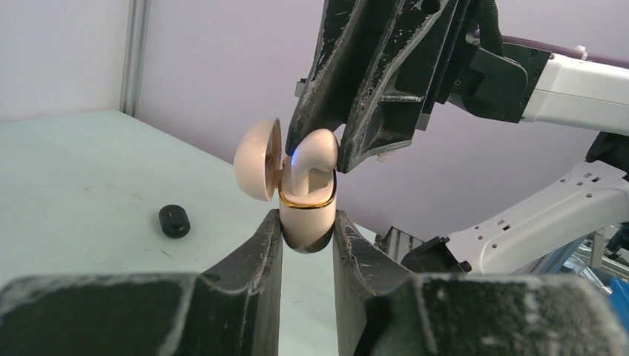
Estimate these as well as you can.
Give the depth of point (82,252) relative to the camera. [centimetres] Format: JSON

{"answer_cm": 38.9}

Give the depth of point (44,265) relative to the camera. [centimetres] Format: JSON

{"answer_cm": 35.7}

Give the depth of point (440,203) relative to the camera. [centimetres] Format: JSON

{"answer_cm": 67.7}

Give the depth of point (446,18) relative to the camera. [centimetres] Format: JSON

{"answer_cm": 14.5}

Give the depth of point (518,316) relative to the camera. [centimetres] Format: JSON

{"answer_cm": 3.2}

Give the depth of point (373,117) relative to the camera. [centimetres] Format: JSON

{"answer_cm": 12.8}

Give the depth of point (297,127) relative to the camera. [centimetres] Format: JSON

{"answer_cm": 11.1}

